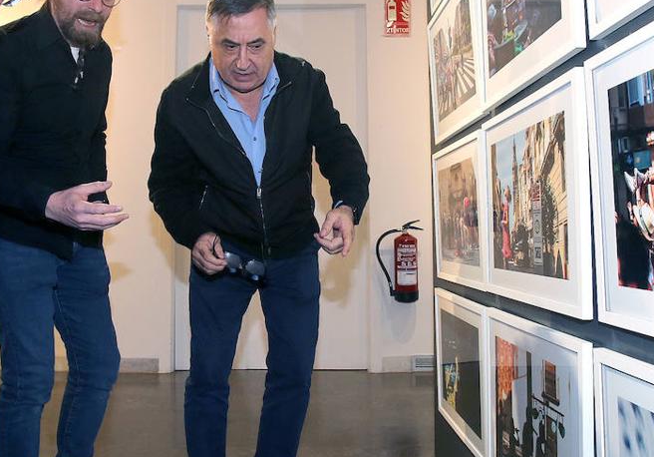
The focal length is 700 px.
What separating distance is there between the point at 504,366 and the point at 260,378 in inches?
119

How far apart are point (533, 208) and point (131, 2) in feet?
13.6

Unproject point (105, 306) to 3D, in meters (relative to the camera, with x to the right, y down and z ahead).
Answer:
(-0.68, 0.24, 2.08)

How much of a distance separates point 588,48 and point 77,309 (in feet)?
4.91

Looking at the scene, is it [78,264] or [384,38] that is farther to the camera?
[384,38]

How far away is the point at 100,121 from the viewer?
2146mm

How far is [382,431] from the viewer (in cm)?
335

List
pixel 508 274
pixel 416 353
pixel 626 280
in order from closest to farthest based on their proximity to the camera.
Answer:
1. pixel 626 280
2. pixel 508 274
3. pixel 416 353

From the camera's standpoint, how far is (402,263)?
190 inches

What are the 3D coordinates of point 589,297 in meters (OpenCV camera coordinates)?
(0.47, 0.13, 1.30)

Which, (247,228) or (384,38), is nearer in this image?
(247,228)

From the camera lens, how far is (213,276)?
2.09 m

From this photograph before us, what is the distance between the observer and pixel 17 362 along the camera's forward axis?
1841 millimetres

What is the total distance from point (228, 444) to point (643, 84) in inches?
98.0

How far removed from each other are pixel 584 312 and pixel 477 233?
779 millimetres

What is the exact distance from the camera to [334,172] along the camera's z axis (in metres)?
2.27

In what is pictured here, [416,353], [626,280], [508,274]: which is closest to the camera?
[626,280]

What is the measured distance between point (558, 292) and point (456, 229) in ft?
2.97

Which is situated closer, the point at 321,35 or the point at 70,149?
the point at 70,149

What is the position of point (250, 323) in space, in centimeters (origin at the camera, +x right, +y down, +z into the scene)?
(-54, 68, 492)

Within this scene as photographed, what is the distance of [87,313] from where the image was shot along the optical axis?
2023mm

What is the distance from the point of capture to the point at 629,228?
1.15 m

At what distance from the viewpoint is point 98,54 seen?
2078 millimetres
